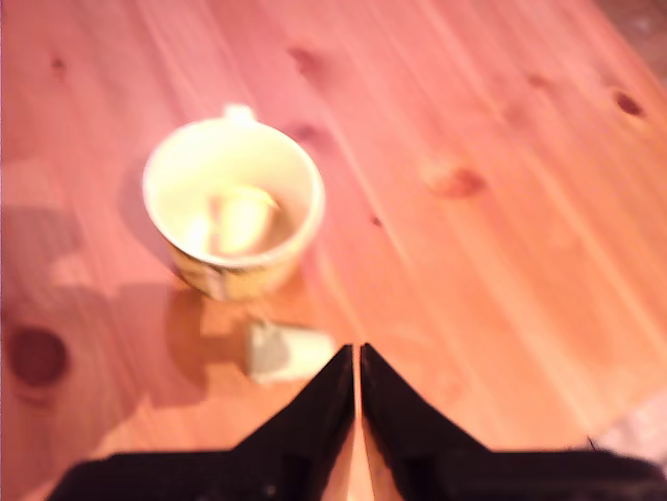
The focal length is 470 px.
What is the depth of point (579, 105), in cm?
40.4
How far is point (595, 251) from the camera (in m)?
0.346
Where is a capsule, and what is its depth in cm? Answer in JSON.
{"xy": [285, 351], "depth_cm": 25.1}
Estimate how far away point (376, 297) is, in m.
0.303
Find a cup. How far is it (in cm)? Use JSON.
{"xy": [230, 209], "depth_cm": 27.2}
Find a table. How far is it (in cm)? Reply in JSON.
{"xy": [500, 241], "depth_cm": 33.6}
